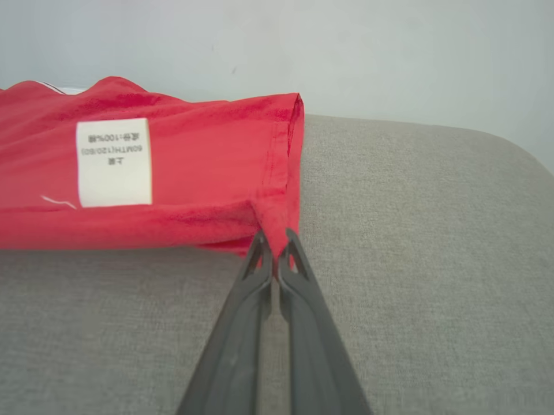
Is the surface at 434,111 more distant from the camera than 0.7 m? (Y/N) N
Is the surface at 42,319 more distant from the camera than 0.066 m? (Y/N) Y
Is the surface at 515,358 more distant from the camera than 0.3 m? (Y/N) N
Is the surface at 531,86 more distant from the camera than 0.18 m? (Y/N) Y
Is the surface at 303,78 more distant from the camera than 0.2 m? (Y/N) Y
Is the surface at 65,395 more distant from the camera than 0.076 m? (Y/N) Y
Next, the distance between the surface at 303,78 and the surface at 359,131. 0.199 m
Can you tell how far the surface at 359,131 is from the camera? 0.327 m
